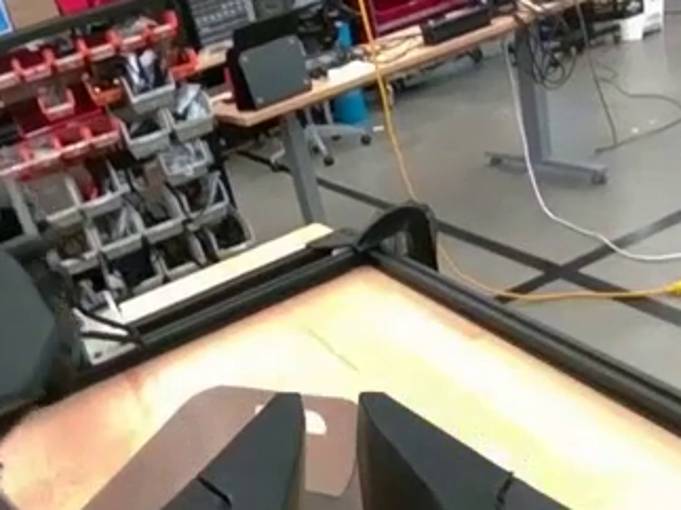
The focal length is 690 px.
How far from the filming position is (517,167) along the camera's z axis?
141.64 inches

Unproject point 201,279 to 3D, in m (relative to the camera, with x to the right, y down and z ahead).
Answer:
(-0.181, 0.032, 0.870)

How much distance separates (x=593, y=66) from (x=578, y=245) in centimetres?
263.7

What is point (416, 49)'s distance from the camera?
8.899ft

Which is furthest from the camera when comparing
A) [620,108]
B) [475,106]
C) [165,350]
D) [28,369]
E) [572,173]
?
[475,106]

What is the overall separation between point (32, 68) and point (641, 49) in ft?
14.132

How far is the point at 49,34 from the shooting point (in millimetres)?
2106

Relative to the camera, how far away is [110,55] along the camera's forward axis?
7.242 ft

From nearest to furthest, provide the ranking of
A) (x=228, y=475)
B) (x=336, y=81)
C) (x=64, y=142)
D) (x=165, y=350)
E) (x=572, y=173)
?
(x=228, y=475) < (x=165, y=350) < (x=64, y=142) < (x=336, y=81) < (x=572, y=173)

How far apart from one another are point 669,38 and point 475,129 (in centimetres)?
179.0

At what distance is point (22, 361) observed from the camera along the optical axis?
0.230 meters

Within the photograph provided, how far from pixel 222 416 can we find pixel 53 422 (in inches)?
10.50

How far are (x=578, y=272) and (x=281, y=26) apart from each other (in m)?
1.341

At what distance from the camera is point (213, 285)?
0.843m

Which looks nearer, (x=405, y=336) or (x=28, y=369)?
(x=28, y=369)

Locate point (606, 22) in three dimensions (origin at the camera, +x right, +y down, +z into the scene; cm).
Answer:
(184.1, -162.5, 516.4)

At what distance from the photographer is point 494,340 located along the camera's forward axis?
60.7 cm

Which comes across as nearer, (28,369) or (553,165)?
(28,369)

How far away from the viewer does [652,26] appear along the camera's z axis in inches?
208.67

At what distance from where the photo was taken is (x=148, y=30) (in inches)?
88.05

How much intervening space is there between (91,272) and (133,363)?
5.781ft

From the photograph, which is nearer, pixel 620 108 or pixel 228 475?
pixel 228 475

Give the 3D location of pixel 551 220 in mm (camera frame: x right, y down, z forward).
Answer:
(858, -137, 2957)
